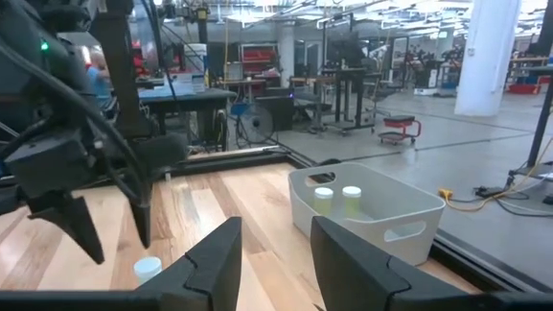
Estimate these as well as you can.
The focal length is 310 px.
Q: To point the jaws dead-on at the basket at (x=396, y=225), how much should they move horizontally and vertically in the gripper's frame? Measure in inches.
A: right by 6 in; down by 5 in
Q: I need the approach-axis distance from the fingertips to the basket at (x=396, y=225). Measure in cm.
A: 21 cm
